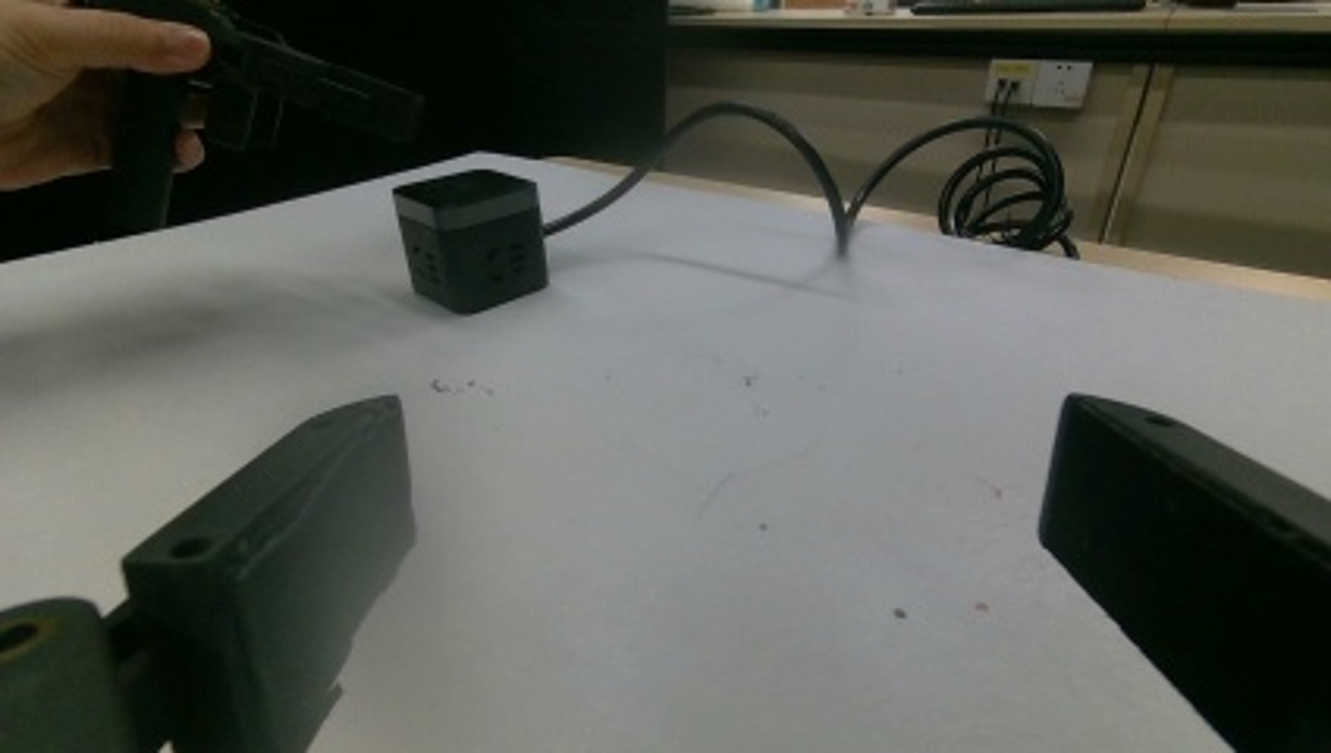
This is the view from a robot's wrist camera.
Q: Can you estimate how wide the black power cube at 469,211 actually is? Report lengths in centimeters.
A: About 7.4 centimeters.
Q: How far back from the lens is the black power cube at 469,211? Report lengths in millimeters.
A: About 327 millimeters.
